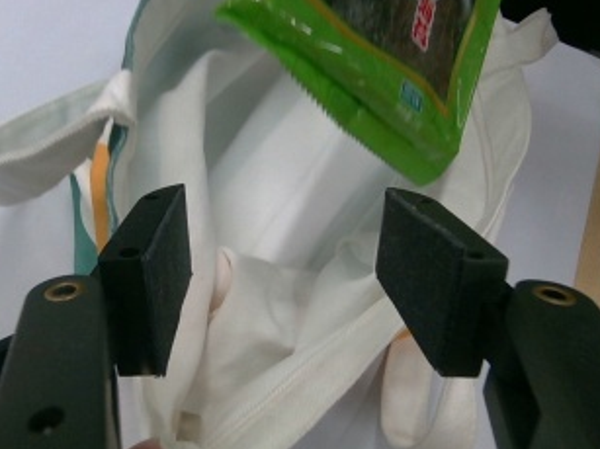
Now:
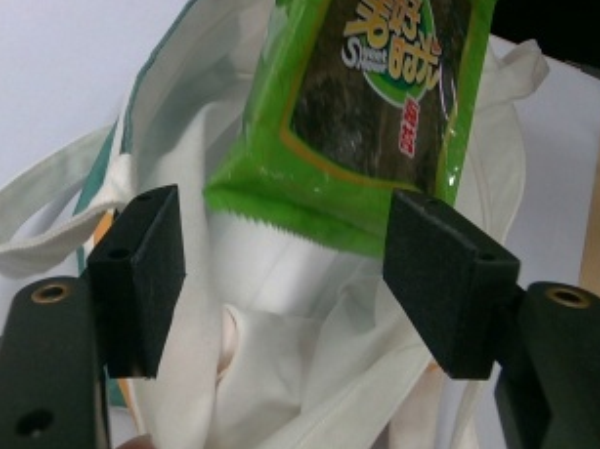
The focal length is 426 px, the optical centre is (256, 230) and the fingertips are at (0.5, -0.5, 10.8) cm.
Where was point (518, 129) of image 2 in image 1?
[525, 90]
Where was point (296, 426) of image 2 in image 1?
[287, 364]
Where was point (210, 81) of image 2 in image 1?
[214, 34]
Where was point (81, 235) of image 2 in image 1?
[76, 152]
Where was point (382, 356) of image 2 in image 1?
[376, 301]
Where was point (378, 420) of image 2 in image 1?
[366, 356]
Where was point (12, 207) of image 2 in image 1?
[9, 145]
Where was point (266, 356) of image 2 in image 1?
[261, 299]
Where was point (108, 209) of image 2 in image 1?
[106, 120]
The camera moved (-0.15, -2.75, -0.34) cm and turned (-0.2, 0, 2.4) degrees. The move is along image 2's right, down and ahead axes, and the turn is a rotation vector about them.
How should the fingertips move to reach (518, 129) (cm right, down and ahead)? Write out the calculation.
In image 1: (525, 90)
Lens distortion: small
Without the rotation = (525, 90) rotated by (0.2, 0, -2.4) degrees = (519, 77)
Parallax in y = 77 - 129 = -52 px
Pixels from centre = 77 - 230 = -153 px
Depth = (focal length * move down - pixels from centre * move ahead) / parallax = (426 * (-2.75) - (-153) * (-0.34)) / (-52) = (-1171.5 - 52.02) / (-52) = -1223.52 / (-52) = 23.5 cm
Right of the camera: about 14.7 cm
Down from the camera: about -5.6 cm
Offset = (right, down, depth) - fingertips = (14.7, -5.6, 23.5) - (0.5, -0.5, 10.8) = (14.2, -5.1, 12.7) cm
Is that point where the fingertips would close? no
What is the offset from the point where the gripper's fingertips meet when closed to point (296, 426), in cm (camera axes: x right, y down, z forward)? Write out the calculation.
In image 1: (287, 364)
Lens distortion: small
Without the rotation = (287, 364) rotated by (0.2, 0, -2.4) degrees = (293, 361)
Parallax in y = 361 - 426 = -65 px
Pixels from centre = 361 - 230 = 131 px
Depth = (focal length * move down - pixels from centre * move ahead) / parallax = (426 * (-2.75) - 131 * (-0.34)) / (-65) = (-1171.5 - (-44.54)) / (-65) = -1126.96 / (-65) = 17.3 cm
Right of the camera = (x - centre x) * depth / focal length = (296 - 256) * 17.3 / 426 = 1.6 cm
Down from the camera = (y - centre y) * depth / focal length = (426 - 230) * 17.3 / 426 = 8.0 cm
Offset = (right, down, depth) - fingertips = (1.6, 8.0, 17.3) - (0.5, -0.5, 10.8) = (1.1, 8.5, 6.5) cm
Is that point where the fingertips would close? no
